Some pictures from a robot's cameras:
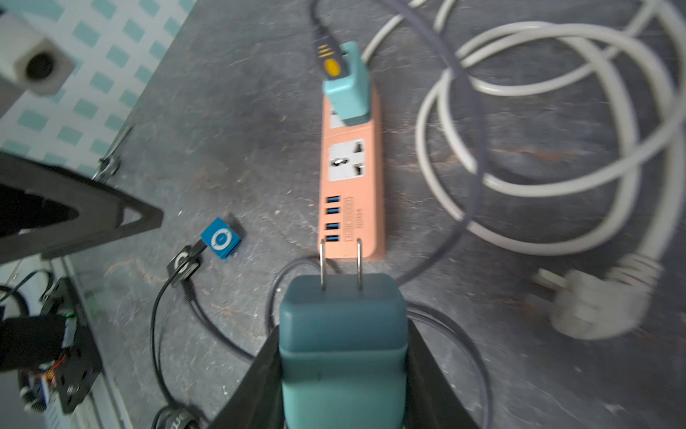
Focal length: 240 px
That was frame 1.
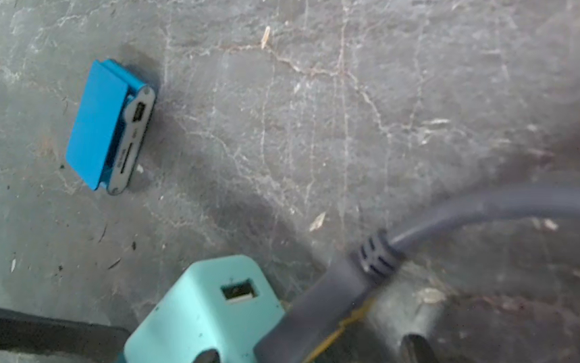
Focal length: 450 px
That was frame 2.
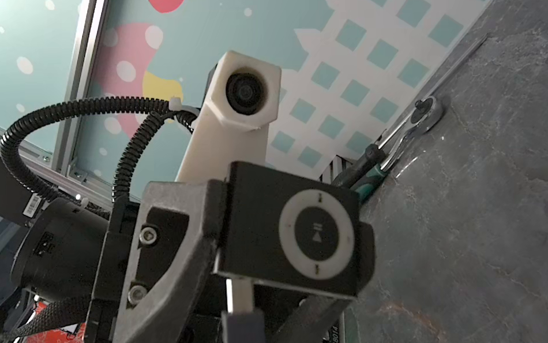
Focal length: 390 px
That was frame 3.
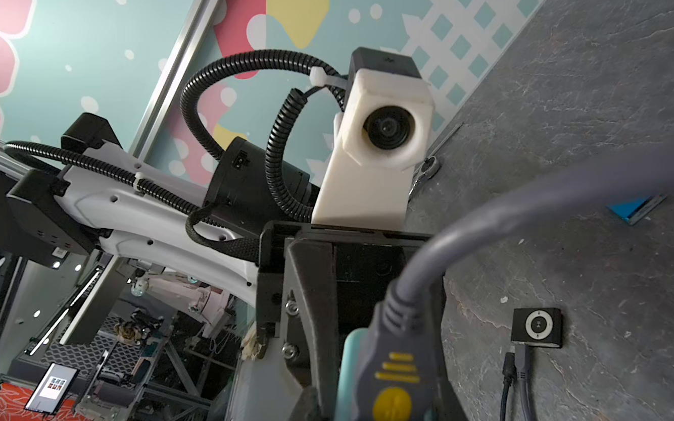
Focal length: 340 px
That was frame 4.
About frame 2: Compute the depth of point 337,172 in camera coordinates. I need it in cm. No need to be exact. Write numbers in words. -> twelve centimetres
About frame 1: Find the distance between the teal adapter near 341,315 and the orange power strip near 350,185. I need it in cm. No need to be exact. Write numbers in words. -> fourteen centimetres
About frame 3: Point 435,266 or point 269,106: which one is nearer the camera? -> point 269,106
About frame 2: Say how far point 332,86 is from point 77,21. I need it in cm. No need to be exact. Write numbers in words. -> fourteen centimetres
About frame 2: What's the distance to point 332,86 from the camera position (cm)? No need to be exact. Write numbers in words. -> twelve centimetres
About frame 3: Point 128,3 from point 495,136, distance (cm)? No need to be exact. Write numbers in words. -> forty-eight centimetres
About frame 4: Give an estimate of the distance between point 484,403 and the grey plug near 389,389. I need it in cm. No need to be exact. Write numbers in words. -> twenty-eight centimetres
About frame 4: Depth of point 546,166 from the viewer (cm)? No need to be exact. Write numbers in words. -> thirty-five centimetres
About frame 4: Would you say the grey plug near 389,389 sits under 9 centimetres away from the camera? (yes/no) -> yes
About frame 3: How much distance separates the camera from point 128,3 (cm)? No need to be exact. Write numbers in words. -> fifty-four centimetres
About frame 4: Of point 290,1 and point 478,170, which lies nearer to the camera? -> point 478,170
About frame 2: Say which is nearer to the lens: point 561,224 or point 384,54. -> point 561,224
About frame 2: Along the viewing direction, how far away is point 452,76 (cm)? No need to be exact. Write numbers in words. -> ten centimetres
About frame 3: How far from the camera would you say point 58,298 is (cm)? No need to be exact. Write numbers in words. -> twenty-one centimetres
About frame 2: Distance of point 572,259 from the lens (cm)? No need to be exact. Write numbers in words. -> nine centimetres
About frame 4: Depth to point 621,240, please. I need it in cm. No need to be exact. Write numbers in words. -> twenty-five centimetres
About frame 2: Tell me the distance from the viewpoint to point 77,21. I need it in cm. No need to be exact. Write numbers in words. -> twenty-one centimetres
